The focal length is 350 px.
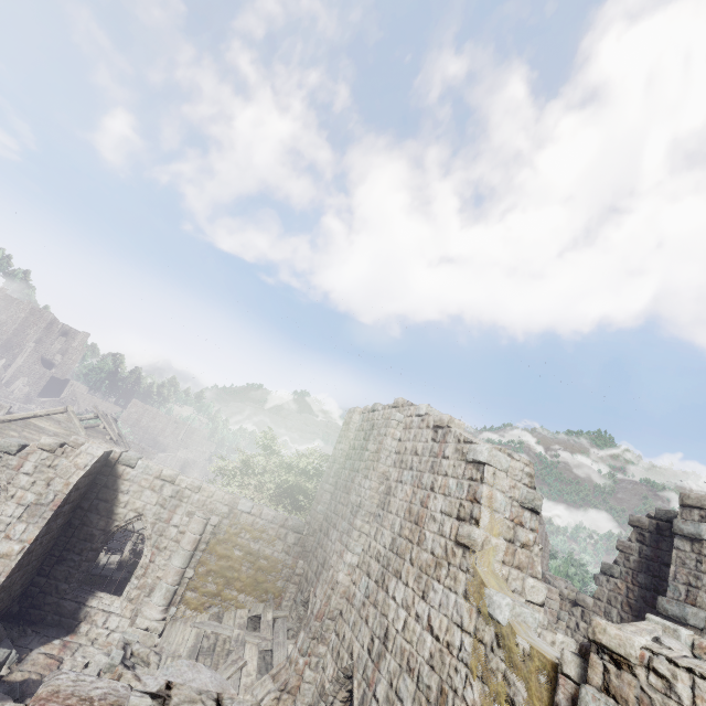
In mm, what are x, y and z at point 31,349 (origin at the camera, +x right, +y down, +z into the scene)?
(-69288, -832, 76062)

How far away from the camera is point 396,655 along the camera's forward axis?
26.7ft

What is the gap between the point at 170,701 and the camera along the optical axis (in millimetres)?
2861

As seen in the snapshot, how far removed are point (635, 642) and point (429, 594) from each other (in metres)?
4.69

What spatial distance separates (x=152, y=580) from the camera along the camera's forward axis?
1366cm

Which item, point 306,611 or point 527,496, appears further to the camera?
point 306,611

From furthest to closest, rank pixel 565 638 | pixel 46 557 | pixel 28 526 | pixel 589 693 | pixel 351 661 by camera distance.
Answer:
1. pixel 46 557
2. pixel 28 526
3. pixel 351 661
4. pixel 565 638
5. pixel 589 693

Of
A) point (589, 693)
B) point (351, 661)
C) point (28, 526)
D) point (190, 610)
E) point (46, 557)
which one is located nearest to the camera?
point (589, 693)

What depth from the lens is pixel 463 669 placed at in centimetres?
650

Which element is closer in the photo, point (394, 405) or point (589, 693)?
point (589, 693)

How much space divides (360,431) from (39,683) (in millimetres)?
12937

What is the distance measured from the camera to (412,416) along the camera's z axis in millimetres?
12977

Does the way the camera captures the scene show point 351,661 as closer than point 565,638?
No

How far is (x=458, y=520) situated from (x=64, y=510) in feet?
42.5

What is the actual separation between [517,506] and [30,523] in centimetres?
1417

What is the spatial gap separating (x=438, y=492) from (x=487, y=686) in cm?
405

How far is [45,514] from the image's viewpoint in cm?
1107

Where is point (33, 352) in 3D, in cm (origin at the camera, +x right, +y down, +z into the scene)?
(-6898, -12, 7625)

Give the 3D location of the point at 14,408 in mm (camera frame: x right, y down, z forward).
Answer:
(-61150, 10075, 63844)

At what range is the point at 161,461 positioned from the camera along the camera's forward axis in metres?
65.4

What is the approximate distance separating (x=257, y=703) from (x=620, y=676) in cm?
427

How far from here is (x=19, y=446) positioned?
43.5 feet

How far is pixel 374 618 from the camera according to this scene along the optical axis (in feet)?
31.1
